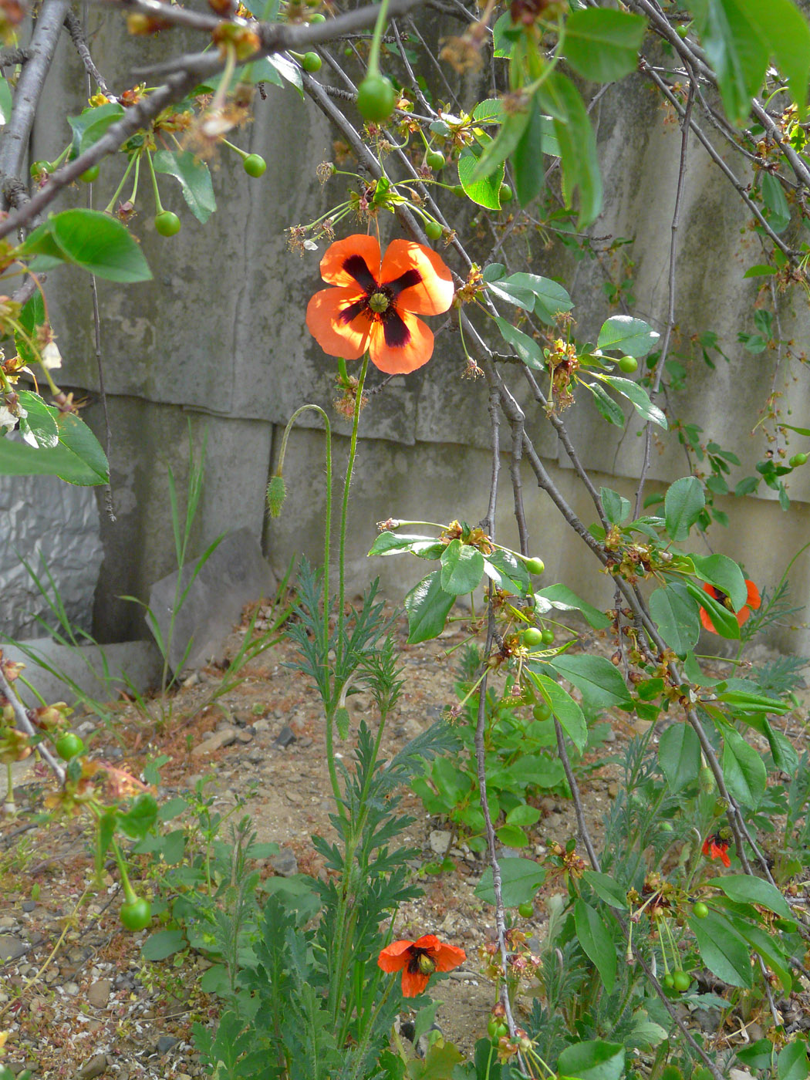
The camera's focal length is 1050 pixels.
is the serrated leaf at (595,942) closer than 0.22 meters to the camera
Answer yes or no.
No.
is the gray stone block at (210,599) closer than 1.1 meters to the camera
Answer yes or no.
No.
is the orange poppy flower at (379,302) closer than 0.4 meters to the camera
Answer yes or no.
No.
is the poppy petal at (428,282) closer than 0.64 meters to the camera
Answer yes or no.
Yes.
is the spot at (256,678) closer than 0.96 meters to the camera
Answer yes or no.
No.
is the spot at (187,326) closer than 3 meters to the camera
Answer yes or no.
Yes.
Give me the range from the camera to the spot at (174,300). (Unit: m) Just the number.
1.33
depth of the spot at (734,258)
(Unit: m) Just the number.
1.22
